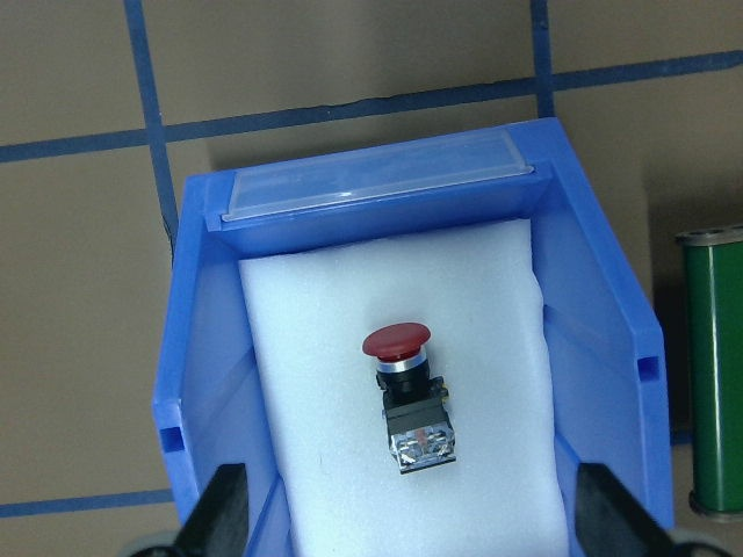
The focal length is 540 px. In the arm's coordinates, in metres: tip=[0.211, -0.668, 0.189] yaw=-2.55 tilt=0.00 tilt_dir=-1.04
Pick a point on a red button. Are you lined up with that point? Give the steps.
Red button: at (396, 342)
Going straight down, the gripper lands at: (399, 362)
Gap right in the picture ~ -0.002 m
Gap up in the picture ~ 0.011 m
Picture right, in the arm's axes = (cos(yaw), sin(yaw)) = (cos(-2.55), sin(-2.55)) = (-0.830, -0.558)
Picture up, in the arm's axes = (-sin(yaw), cos(yaw)) = (0.558, -0.830)
Move = gap right * picture right + gap up * picture up = -0.002 * (-0.830, -0.558) + 0.011 * (0.558, -0.830) = (0.008, -0.008) m
Target = tip + move = (0.211, -0.668) + (0.008, -0.008) = (0.219, -0.676) m
Length of the move = sqrt(0.008**2 + (-0.008)**2) = 0.011 m
Lined up (within 0.02 m)? 0.011 < 0.02, so yes
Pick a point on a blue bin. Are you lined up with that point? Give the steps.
Blue bin: at (517, 171)
Going straight down, the gripper lands at: (399, 362)
Gap right in the picture ~ 0.060 m
Gap up in the picture ~ 0.098 m
Picture right, in the arm's axes = (cos(yaw), sin(yaw)) = (cos(-2.55), sin(-2.55)) = (-0.830, -0.558)
Picture up, in the arm's axes = (-sin(yaw), cos(yaw)) = (0.558, -0.830)
Move = gap right * picture right + gap up * picture up = 0.060 * (-0.830, -0.558) + 0.098 * (0.558, -0.830) = (0.005, -0.115) m
Target = tip + move = (0.211, -0.668) + (0.005, -0.115) = (0.216, -0.783) m
Length of the move = sqrt(0.005**2 + (-0.115)**2) = 0.115 m
Lined up (within 0.02 m)? 0.115 >= 0.02, so no
